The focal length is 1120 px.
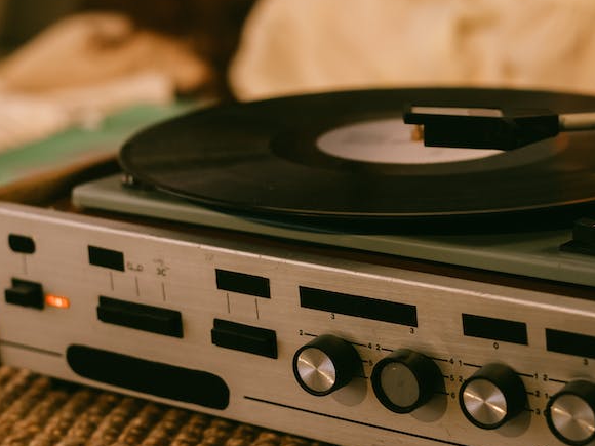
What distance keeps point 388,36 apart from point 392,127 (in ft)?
2.11

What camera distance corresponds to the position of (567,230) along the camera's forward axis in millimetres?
624

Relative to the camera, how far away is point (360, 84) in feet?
4.81

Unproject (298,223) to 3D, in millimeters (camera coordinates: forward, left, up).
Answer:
(658, 0, 0)

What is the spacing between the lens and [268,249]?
2.15ft

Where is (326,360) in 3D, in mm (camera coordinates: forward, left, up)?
(620, -16, -76)

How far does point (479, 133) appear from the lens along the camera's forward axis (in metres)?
0.61

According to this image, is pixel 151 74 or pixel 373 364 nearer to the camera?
pixel 373 364

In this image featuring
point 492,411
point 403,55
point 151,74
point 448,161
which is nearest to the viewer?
point 492,411

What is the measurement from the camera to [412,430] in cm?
63

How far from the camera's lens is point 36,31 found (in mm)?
2210

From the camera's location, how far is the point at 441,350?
0.60 m

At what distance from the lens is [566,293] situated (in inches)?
22.4

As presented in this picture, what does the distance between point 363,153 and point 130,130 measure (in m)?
0.80

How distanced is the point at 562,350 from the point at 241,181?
0.22m

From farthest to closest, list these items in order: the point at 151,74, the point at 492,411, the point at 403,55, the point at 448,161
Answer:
the point at 151,74, the point at 403,55, the point at 448,161, the point at 492,411

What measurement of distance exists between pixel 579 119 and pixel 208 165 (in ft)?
0.78

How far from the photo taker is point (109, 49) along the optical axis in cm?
178

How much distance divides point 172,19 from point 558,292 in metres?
1.34

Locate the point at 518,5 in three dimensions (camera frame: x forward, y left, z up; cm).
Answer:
(128, -26, 25)

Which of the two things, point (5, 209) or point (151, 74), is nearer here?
point (5, 209)

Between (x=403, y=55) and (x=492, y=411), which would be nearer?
(x=492, y=411)

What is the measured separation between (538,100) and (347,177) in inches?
9.3
